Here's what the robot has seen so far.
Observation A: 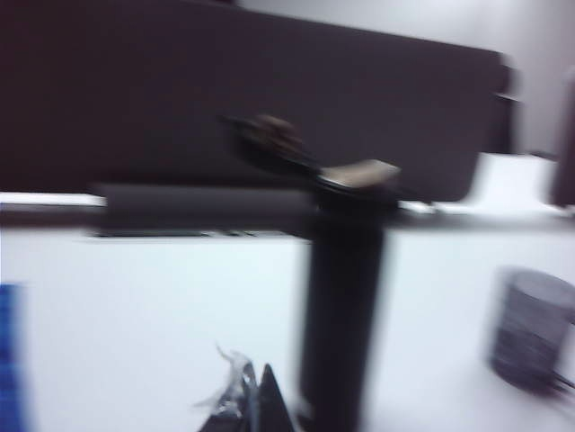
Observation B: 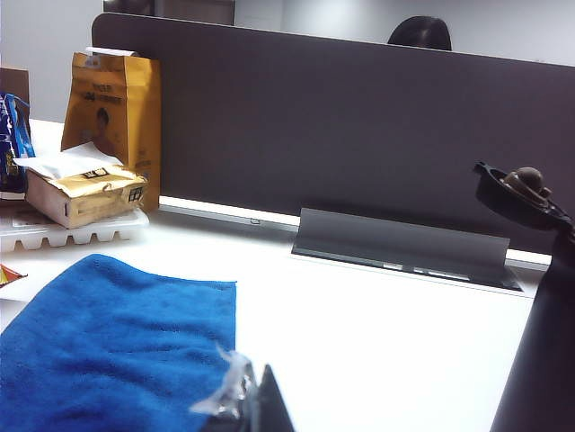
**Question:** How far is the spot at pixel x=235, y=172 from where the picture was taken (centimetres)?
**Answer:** 78.4 centimetres

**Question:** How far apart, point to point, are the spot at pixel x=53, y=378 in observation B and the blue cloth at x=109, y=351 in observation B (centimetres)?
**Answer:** 5.1 centimetres

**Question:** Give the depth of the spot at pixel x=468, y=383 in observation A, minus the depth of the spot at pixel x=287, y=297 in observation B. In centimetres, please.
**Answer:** -13.7 centimetres

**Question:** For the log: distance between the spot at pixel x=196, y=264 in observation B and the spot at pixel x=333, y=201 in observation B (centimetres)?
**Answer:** 29.3 centimetres

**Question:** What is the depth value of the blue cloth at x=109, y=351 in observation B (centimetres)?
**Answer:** 39.3 centimetres

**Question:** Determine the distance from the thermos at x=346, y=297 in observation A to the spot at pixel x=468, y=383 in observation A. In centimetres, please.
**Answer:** 20.0 centimetres

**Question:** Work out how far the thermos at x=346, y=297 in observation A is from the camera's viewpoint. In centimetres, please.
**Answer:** 29.6 centimetres

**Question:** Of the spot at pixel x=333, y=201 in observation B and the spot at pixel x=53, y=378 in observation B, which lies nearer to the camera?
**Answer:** the spot at pixel x=53, y=378 in observation B

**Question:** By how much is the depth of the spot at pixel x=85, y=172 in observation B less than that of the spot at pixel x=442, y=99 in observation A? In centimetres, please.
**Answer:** 20.2 centimetres

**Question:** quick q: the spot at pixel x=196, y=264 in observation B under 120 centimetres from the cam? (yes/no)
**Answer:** yes

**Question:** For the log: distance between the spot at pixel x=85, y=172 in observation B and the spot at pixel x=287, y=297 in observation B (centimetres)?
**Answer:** 35.9 centimetres

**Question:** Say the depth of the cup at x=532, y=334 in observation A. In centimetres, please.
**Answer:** 38.5 centimetres

